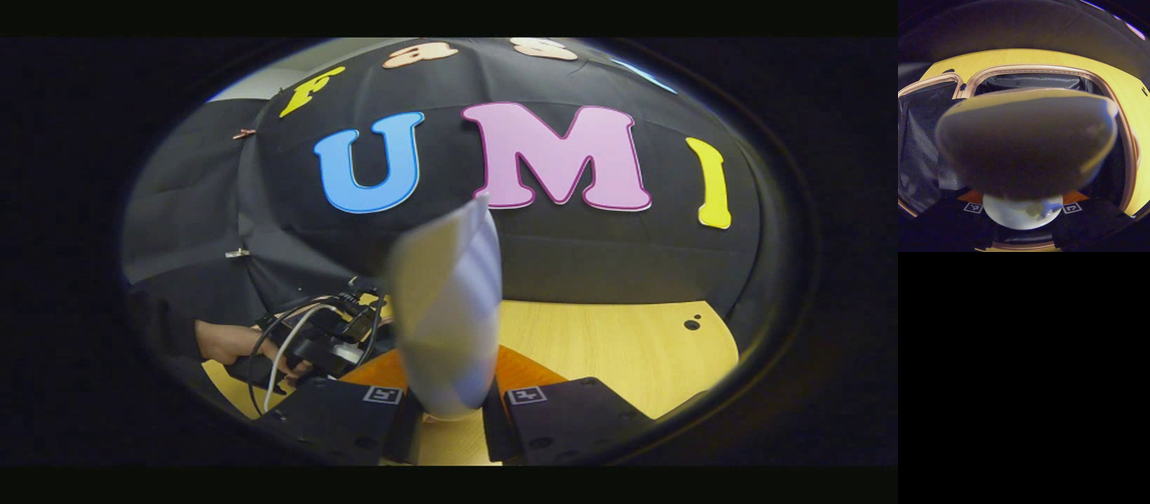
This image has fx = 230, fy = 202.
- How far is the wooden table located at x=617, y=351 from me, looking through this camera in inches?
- 12.3 inches.
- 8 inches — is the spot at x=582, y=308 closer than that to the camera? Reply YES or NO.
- NO
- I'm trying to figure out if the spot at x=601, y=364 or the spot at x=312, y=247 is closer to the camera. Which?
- Pretty sure it's the spot at x=601, y=364.
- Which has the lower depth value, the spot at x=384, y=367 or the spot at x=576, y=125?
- The spot at x=384, y=367 is closer.
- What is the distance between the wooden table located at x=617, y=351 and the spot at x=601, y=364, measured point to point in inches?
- I'd say 2.3 inches.
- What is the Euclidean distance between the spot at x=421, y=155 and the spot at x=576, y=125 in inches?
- My estimate is 13.3 inches.
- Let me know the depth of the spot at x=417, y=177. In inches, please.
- The camera is 18.4 inches from the spot at x=417, y=177.
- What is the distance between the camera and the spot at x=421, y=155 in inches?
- 17.5 inches.
